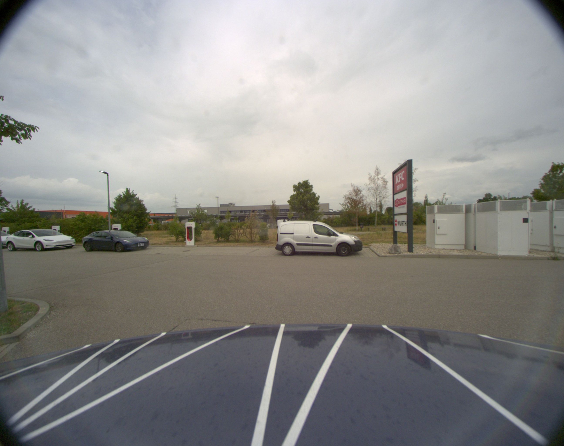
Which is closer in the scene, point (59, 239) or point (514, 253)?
point (514, 253)

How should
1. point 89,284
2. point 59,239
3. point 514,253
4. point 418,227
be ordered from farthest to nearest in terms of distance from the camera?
1. point 418,227
2. point 59,239
3. point 514,253
4. point 89,284

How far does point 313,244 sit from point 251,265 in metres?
3.18

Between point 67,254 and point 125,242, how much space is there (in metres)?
4.15

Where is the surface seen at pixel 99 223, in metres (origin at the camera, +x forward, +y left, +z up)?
(20.67, 19.19, 0.17)

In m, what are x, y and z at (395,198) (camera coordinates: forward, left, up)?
(11.18, -6.31, 1.49)

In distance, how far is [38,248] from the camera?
14.8 metres

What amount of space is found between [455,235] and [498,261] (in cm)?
207

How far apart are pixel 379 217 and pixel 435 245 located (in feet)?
86.0

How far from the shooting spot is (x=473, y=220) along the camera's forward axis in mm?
9427

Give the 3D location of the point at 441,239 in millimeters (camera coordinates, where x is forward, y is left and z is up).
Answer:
(9961, -7958, -714)

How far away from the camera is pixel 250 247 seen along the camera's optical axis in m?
14.1

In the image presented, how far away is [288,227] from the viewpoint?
10.1 meters

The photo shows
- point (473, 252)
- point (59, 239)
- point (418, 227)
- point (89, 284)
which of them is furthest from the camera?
point (418, 227)

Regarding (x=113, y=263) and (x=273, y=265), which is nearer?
(x=273, y=265)

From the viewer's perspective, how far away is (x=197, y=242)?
17302 mm

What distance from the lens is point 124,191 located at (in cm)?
2312

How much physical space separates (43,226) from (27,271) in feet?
67.2

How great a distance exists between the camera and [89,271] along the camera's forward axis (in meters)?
7.88

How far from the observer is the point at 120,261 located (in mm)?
10044

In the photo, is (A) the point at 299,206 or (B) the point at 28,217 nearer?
(A) the point at 299,206

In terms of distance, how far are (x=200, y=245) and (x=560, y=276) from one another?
57.3 feet

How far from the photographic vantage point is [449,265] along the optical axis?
785 cm
